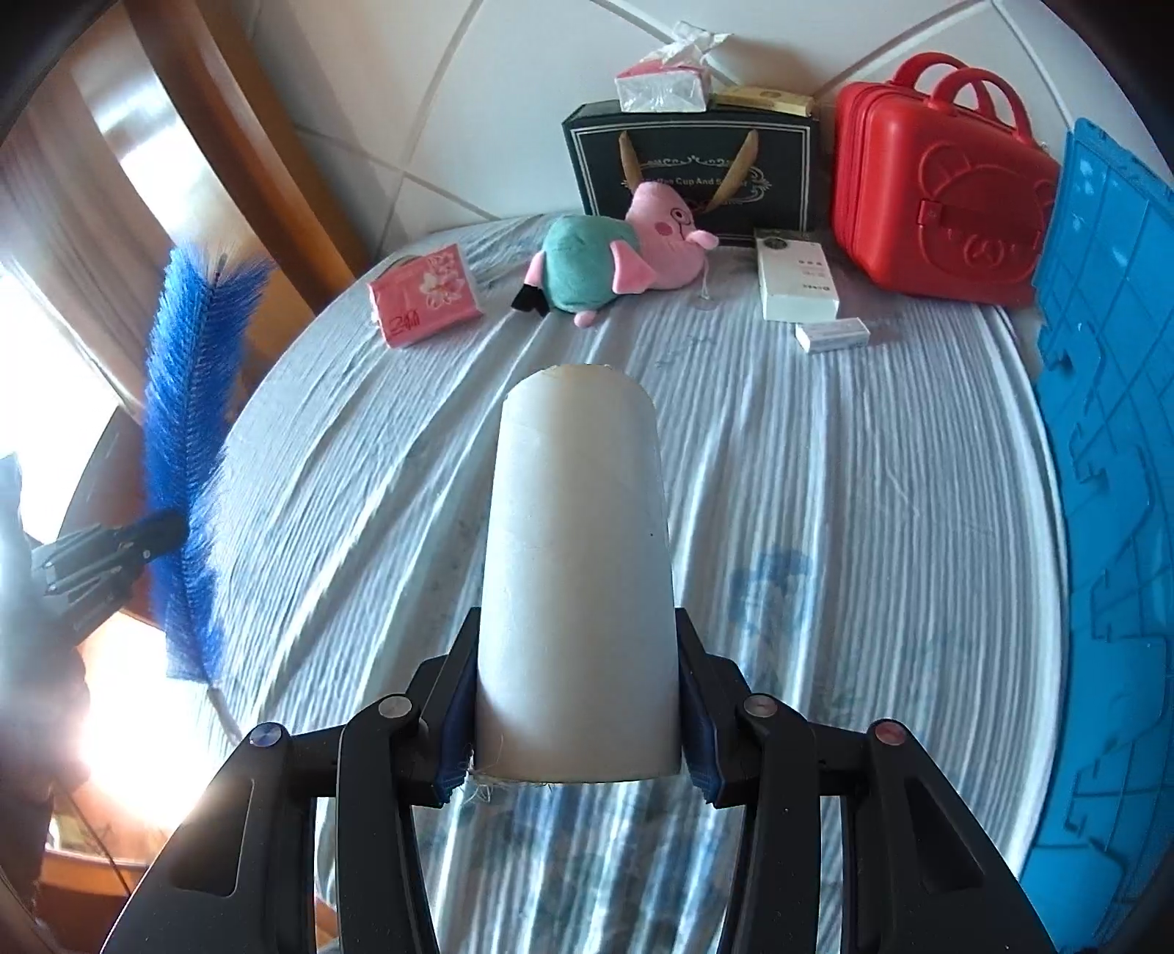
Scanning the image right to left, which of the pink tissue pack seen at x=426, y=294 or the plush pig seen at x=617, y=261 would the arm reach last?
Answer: The pink tissue pack.
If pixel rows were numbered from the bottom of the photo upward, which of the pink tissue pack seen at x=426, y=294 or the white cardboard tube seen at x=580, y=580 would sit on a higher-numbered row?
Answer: The pink tissue pack.
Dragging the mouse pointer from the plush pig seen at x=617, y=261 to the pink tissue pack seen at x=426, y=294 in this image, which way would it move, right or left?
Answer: Left.
